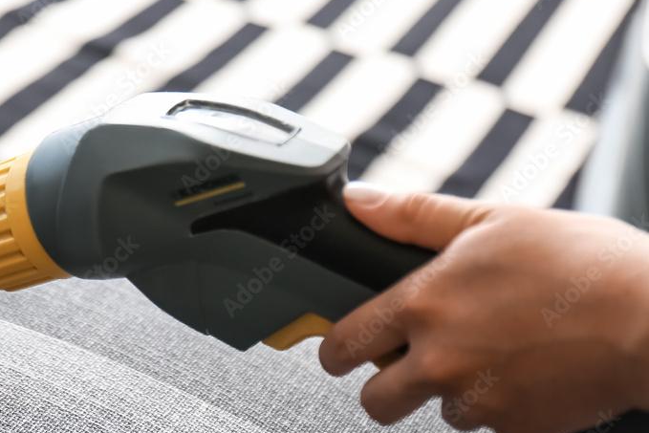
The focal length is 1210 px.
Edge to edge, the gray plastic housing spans 9.5 cm.
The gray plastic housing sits 50.3 cm from the camera.
